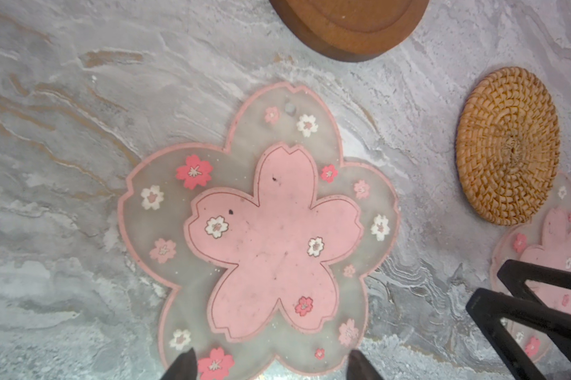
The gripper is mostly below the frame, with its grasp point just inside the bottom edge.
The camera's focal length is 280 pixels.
- the rattan coaster at <508, 132> camera range: 203 millimeters
- sideways and up-down fingertip shift to the rattan coaster at <508, 132>: 173 millimeters to the right, 41 millimeters up
